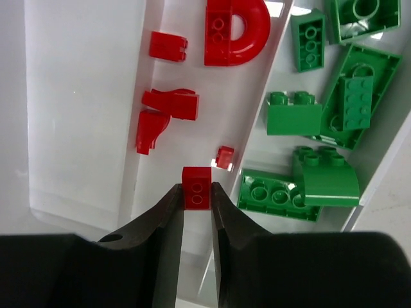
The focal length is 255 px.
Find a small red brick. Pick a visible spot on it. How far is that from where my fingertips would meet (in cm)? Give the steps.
Where the fingertips would meet: pixel (197, 188), depth ≈ 14.9 cm
Small red brick: pixel (197, 186), depth ≈ 14.3 cm
Forward = object depth - fingertip depth = 14.3 - 14.9 = -0.6 cm
Right of the fingertips ≈ 0.0 cm
Down from the fingertips ≈ -0.2 cm
Total distance = √(forward² + right² + down²) = √((-0.6)² + 0.0² + (-0.2)²) = 0.6 cm
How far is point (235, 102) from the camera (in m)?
0.185
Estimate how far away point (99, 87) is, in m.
0.195
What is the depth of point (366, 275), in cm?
3.0
